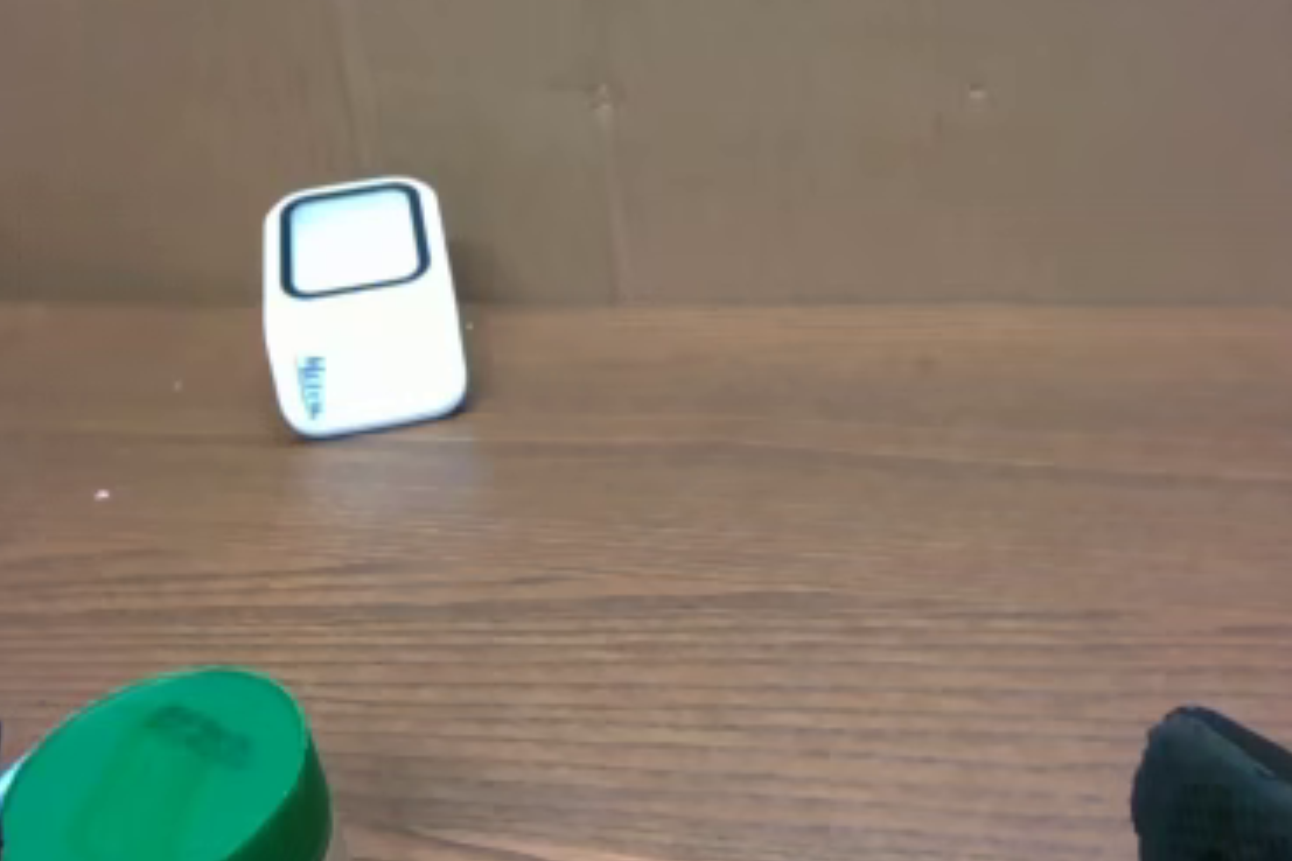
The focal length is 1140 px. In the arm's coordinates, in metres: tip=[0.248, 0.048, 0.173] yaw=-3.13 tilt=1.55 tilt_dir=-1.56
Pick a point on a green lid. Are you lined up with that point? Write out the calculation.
Green lid: at (166, 817)
Spot straight below the gripper: below the image
Gap right in the image ≈ -0.098 m
Gap up in the image ≈ 0.094 m
Image right, in the arm's axes = (cos(yaw), sin(yaw)) = (cos(-3.13), sin(-3.13)) = (-1.000, -0.012)
Image up, in the arm's axes = (-sin(yaw), cos(yaw)) = (0.012, -1.000)
Move = gap right × image right + gap up × image up = -0.098 × (-1.000, -0.012) + 0.094 × (0.012, -1.000) = (0.099, -0.093) m
New position = tip + move = (0.248, 0.048) + (0.099, -0.093) = (0.347, -0.045) m
Distance to move = √(0.099² + (-0.093)²) = 0.136 m
Lined up (within 0.02 m)? 0.136 ≥ 0.02, so no
